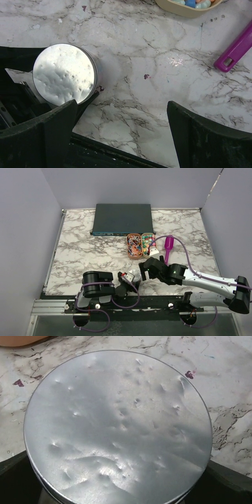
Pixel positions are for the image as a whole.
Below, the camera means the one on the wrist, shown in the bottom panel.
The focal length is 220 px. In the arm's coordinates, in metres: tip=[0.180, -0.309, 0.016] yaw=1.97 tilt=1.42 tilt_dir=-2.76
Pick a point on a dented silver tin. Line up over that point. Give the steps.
Dented silver tin: at (118, 432)
Going straight down, the gripper lands at: (111, 448)
Error right in the picture ≈ 0.001 m
Error up in the picture ≈ -0.018 m (measured parallel to the ground, though from here the point appears above the landing spot)
Picture right, in the arm's axes = (cos(yaw), sin(yaw)) = (cos(1.97), sin(1.97)) = (-0.389, 0.921)
Picture up, in the arm's axes = (-sin(yaw), cos(yaw)) = (-0.921, -0.389)
Move = error right · picture right + error up · picture up = 0.001 · (-0.389, 0.921) + (-0.018) · (-0.921, -0.389) = (0.016, 0.008) m
Target = tip + move = (0.180, -0.309) + (0.016, 0.008) = (0.196, -0.301) m
Length of the move = √(0.016² + 0.008²) = 0.018 m
Lined up before moving (within 0.02 m)? 0.018 < 0.02, so yes
